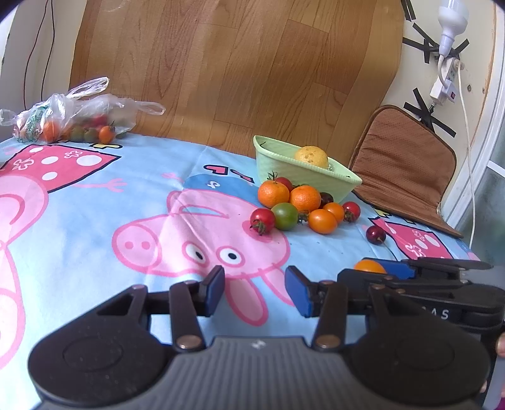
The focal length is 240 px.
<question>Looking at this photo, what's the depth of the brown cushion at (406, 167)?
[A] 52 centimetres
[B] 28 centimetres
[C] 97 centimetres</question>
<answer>A</answer>
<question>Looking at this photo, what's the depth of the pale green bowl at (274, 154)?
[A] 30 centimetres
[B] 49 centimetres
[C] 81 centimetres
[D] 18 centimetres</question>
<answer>A</answer>
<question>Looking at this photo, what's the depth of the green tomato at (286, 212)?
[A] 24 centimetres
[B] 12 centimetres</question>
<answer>A</answer>
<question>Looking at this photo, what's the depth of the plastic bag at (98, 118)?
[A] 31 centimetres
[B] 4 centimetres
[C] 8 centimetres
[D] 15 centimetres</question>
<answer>A</answer>
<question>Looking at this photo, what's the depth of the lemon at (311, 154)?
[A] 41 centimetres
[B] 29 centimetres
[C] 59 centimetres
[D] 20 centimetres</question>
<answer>A</answer>
